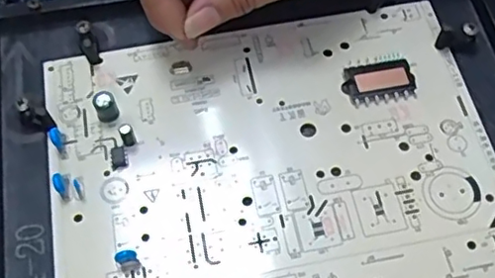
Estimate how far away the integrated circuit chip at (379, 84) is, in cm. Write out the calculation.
Opposite edges: (341, 88), (414, 75)
Real span ≈ 3.7 cm
Apparent span = √((414 − 341)² + (88 − 75)²) = 74 px
Focal length ≈ 610 px
Depth = focal length × real span ÷ apparent span = 610 × 3.7 ÷ 74 = 30.5 cm
